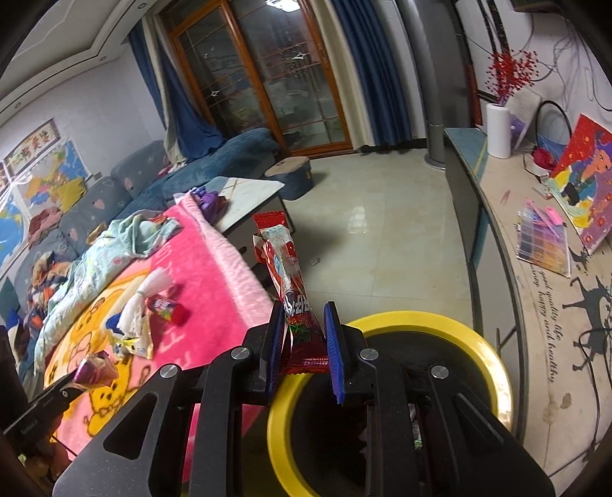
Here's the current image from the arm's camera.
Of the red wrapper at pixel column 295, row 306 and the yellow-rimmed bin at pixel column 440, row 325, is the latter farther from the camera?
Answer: Yes
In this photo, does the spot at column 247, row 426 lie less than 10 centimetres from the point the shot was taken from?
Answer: No
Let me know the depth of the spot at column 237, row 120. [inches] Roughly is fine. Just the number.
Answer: 94
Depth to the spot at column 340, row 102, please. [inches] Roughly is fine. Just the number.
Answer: 72
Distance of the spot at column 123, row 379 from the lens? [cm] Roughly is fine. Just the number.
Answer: 25
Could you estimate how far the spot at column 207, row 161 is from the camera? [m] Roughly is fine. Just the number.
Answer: 1.72
